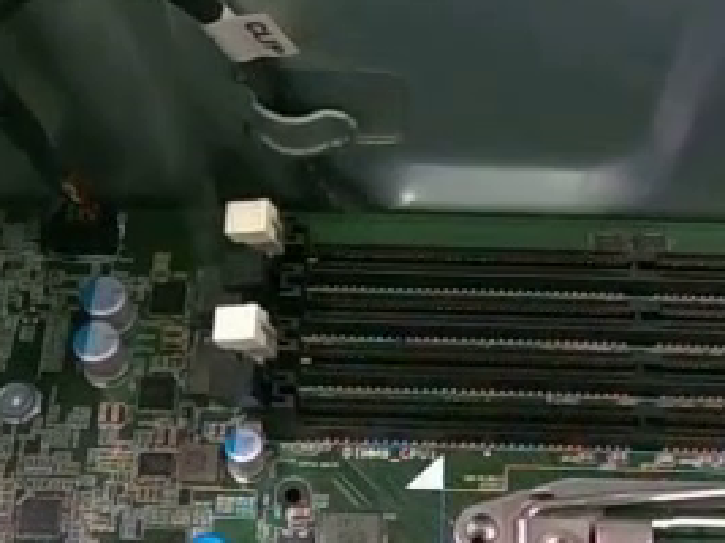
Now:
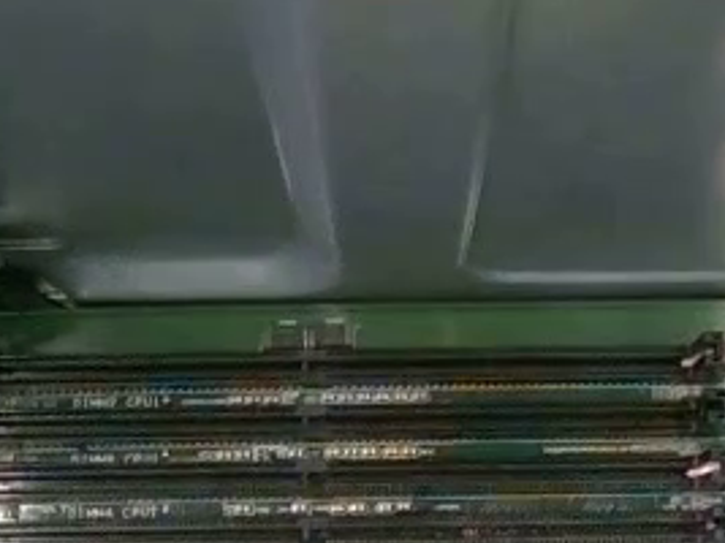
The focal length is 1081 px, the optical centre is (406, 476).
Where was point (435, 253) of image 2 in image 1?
out of view
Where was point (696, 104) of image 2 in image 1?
out of view
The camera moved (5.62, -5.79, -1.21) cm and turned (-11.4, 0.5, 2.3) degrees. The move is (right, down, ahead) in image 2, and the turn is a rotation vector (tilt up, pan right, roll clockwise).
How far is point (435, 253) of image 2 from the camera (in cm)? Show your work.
In image 1: out of view, so can't triangulate
Depth by eye ≈ 18.5 cm
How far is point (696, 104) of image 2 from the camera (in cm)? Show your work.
In image 1: out of view, so can't triangulate
Depth by eye ≈ 13.2 cm
